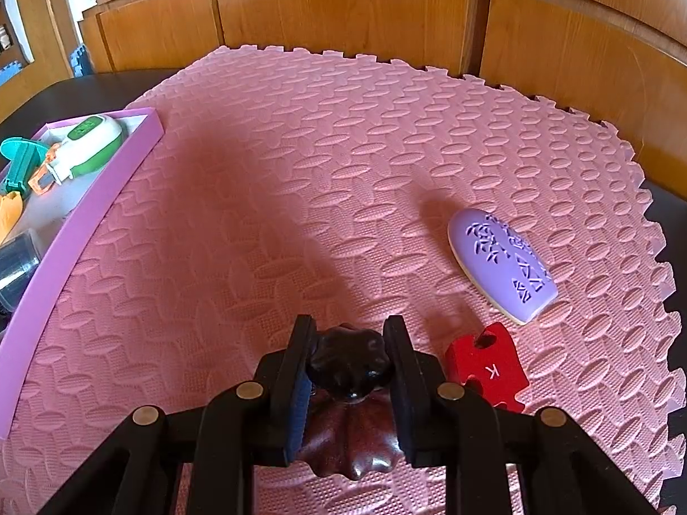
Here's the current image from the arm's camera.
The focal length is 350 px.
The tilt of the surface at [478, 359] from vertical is 89 degrees.
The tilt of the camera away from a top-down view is 36 degrees.
